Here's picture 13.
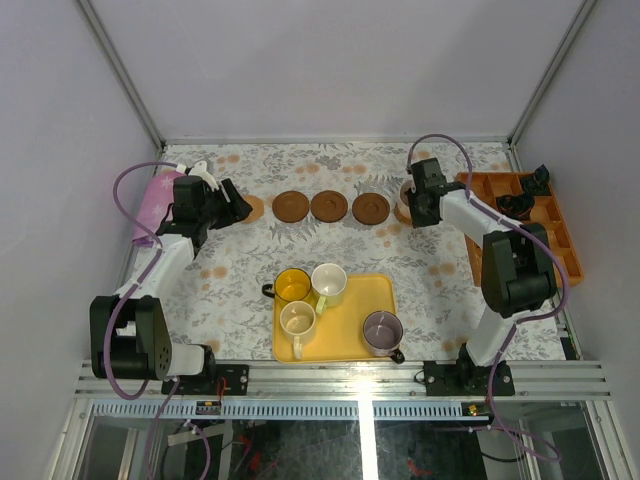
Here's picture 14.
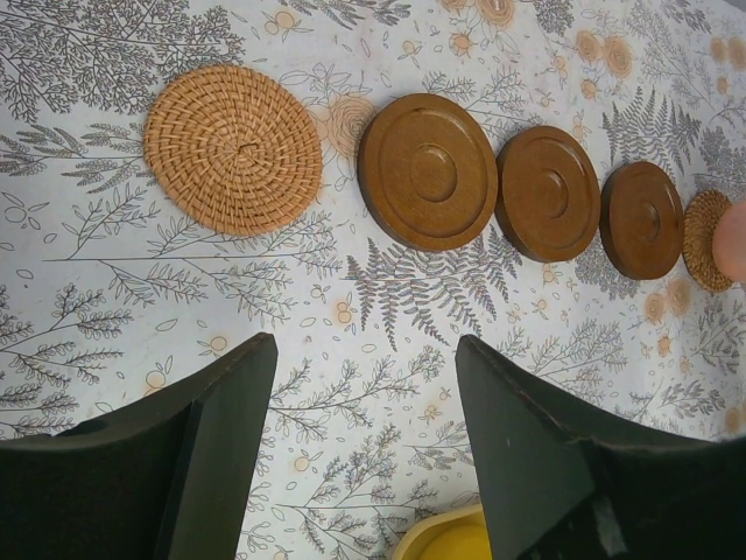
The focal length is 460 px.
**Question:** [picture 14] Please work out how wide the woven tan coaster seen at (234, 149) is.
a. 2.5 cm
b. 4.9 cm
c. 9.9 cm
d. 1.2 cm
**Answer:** c

